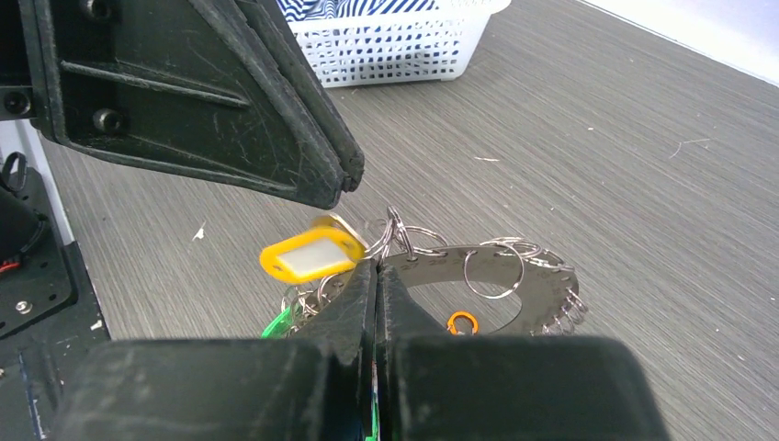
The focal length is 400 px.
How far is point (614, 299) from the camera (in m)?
0.316
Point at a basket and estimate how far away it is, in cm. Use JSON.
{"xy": [410, 46], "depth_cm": 42.3}
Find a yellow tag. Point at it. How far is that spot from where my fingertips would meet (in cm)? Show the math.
Where the fingertips would meet: pixel (376, 273), depth ≈ 14.9 cm
Yellow tag: pixel (322, 252), depth ≈ 16.1 cm
Forward = object depth - fingertip depth = 16.1 - 14.9 = 1.2 cm
Right of the fingertips ≈ -2.2 cm
Down from the fingertips ≈ -0.7 cm
Total distance = sqrt(forward^2 + right^2 + down^2) = sqrt(1.2^2 + (-2.2)^2 + (-0.7)^2) = 2.6 cm
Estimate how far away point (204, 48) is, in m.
0.107
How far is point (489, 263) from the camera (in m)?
0.158
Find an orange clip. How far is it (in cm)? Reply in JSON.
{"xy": [461, 314], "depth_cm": 31.3}
